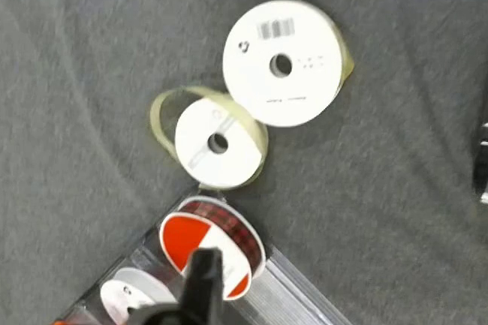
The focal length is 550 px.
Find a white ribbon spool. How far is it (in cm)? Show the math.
Position in the image: (289, 64)
Endpoints: (238, 21), (331, 101)
Size in pixels = √((331 - 238)² + (101 - 21)²) = 123 px
Real size ≈ 10.2 cm
Depth = focal length · real size / size in pixels = 550 · 10.2 / 123 = 45.6 cm
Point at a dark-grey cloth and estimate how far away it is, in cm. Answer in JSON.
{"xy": [46, 32], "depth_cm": 52.5}
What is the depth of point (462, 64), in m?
0.43
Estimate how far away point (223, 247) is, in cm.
46.4
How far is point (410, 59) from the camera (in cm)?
44.0
